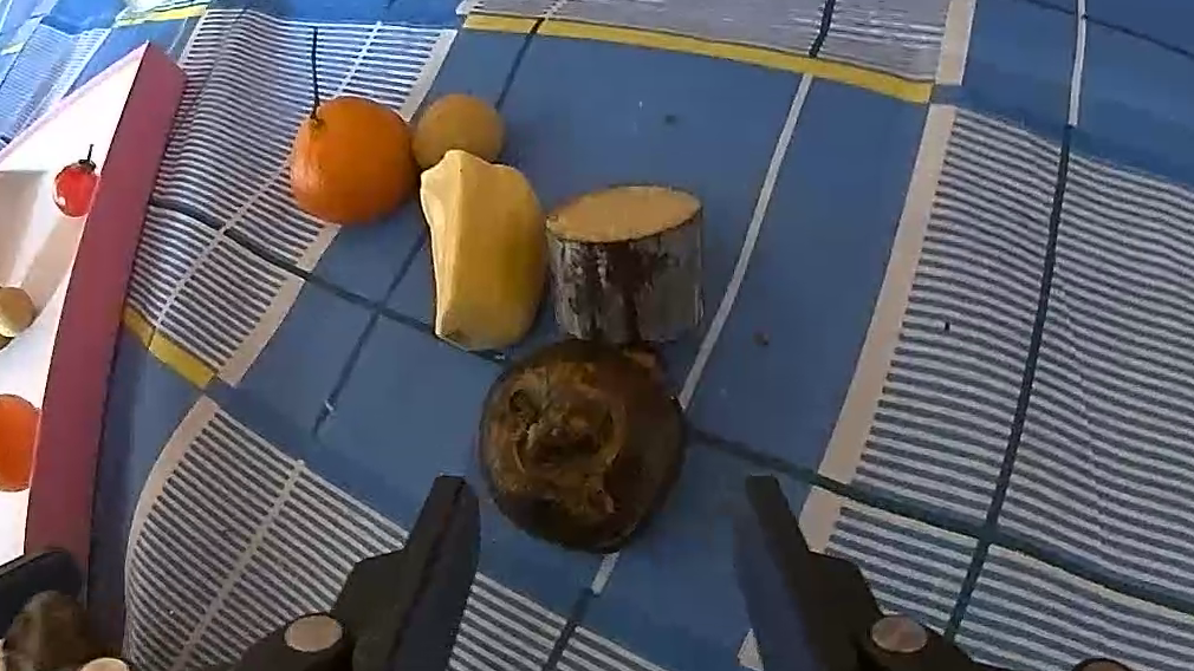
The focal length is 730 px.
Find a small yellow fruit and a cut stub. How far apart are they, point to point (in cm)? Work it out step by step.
Small yellow fruit: pixel (465, 123), depth ~ 20.6 cm
Cut stub: pixel (622, 251), depth ~ 15.3 cm
Gap in the image plane ~ 6.1 cm
Depth gap = 20.6 - 15.3 = 5.3 cm
Distance = sqrt(gap in the image plane**2 + depth gap**2) = sqrt(6.1**2 + 5.3**2) = 8.1 cm
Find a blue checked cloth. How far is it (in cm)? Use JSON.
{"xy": [1122, 171], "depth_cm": 15.5}
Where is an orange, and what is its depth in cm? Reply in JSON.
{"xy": [354, 165], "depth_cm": 20.3}
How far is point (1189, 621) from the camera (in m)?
0.108
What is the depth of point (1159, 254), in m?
0.143
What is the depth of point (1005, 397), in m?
0.145
